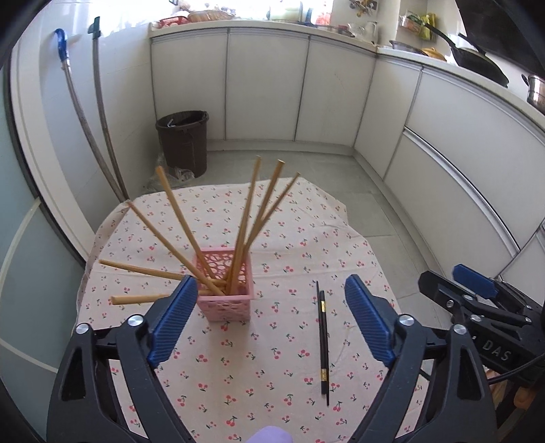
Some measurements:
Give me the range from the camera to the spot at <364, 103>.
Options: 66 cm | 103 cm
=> 103 cm
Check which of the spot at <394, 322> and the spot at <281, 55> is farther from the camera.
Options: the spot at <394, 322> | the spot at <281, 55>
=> the spot at <281, 55>
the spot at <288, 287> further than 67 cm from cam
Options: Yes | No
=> No
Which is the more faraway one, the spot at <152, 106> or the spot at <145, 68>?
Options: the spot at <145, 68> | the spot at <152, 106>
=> the spot at <152, 106>
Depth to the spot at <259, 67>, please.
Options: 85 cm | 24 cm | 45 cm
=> 85 cm
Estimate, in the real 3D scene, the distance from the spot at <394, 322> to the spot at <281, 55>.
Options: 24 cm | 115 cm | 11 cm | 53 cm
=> 115 cm
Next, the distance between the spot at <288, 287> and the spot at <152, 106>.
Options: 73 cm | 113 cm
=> 113 cm
